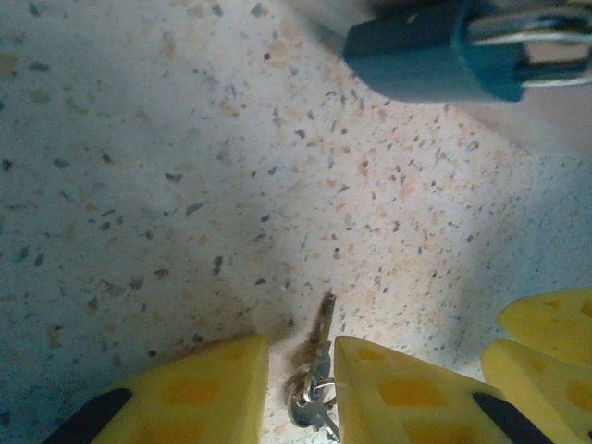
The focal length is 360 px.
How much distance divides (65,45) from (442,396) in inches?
3.36

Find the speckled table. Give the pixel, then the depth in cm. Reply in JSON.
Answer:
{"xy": [166, 185], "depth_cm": 7.0}

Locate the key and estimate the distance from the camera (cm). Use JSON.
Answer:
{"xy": [322, 326], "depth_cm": 10.5}

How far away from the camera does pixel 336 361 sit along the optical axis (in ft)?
0.291

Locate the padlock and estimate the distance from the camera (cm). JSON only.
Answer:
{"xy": [425, 51], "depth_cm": 5.6}

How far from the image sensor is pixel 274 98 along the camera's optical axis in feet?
0.258

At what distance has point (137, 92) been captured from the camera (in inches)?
2.49

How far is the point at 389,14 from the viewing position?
0.064m

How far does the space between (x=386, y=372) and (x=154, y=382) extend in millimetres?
45

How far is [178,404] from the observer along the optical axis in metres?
0.061

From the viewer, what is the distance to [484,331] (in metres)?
0.168

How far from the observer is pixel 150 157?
0.221 ft

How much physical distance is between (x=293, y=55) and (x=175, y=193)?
0.040 metres

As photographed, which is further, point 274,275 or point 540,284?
point 540,284

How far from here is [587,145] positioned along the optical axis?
11.7 centimetres

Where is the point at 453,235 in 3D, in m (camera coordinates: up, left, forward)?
(-0.005, -0.058, 0.133)

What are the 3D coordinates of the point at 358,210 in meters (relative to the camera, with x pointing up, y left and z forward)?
(0.003, -0.018, 0.101)

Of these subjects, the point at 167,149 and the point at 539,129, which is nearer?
the point at 167,149

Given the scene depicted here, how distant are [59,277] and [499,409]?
79 millimetres

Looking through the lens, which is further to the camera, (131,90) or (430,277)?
(430,277)
